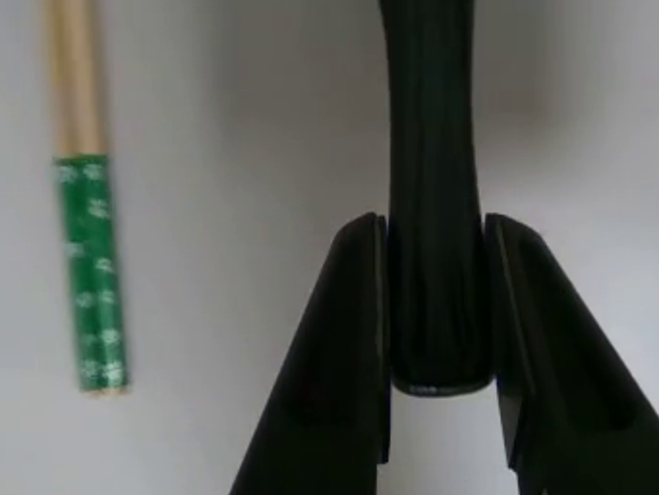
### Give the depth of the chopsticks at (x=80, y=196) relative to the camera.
Around 198 millimeters

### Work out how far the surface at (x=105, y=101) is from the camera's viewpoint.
Around 195 millimeters

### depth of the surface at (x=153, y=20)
Around 190 millimeters

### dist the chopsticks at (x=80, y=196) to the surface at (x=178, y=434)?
Around 87 millimeters

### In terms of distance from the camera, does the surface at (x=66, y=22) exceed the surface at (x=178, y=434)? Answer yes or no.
No

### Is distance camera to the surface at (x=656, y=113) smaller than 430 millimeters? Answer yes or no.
Yes

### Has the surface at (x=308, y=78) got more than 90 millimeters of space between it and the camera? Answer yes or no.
Yes

